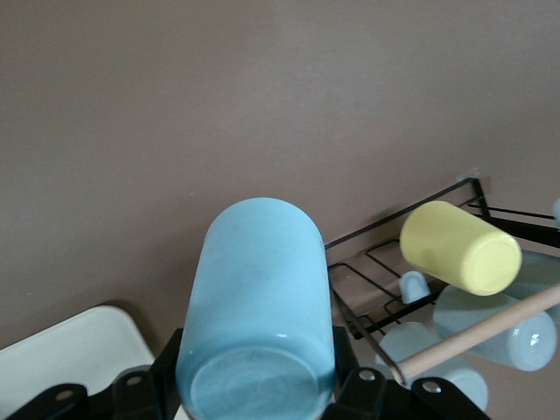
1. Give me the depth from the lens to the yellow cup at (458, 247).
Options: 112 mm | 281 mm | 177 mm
281 mm
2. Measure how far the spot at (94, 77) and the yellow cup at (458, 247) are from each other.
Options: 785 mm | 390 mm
390 mm
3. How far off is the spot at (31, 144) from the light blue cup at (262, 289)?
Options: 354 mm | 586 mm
354 mm
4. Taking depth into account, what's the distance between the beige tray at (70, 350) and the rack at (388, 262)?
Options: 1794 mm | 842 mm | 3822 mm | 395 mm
395 mm
